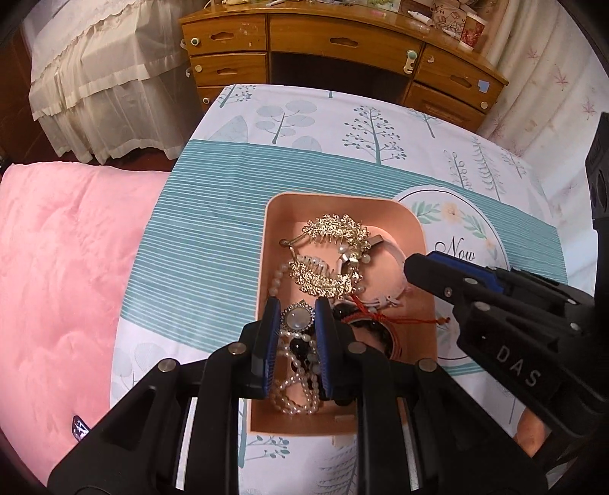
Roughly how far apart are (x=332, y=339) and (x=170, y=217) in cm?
21.1

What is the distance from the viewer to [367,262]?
186 millimetres

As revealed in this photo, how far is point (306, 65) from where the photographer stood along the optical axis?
646mm

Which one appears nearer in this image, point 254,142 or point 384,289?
point 384,289

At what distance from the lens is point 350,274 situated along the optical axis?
17.7cm

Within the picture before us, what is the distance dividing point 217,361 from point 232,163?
0.228 metres

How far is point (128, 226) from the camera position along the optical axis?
0.353 metres

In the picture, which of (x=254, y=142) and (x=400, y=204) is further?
(x=254, y=142)

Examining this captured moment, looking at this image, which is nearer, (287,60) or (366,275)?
(366,275)

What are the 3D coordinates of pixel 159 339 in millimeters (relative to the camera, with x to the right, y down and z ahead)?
(-126, 90, 171)

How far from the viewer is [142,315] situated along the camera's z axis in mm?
178

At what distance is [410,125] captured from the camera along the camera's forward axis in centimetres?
29.8

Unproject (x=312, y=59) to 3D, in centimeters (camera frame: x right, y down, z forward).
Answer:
(4.6, -60.6, 61.8)

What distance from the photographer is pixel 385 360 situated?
0.229 ft

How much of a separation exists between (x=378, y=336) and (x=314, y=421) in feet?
0.281

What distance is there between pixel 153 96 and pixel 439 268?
1081mm

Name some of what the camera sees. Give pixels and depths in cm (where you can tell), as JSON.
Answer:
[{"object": "red cord", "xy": [380, 316]}, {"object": "round pale-stoned brooch", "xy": [297, 318], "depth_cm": 13.2}, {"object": "pink-white band", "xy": [395, 263]}, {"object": "worktop", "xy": [213, 244], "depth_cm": 21.1}]

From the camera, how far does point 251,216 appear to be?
0.734ft
